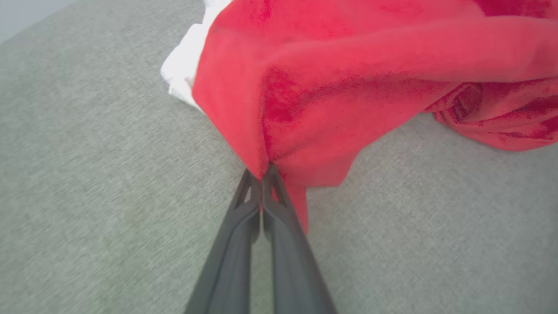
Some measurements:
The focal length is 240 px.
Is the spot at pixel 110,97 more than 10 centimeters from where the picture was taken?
yes
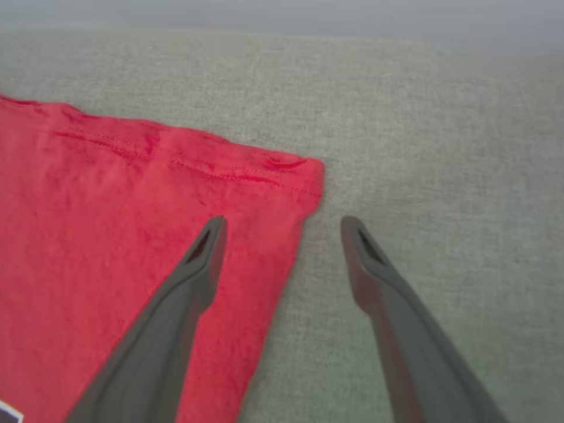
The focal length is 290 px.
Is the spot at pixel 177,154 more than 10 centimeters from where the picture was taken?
yes
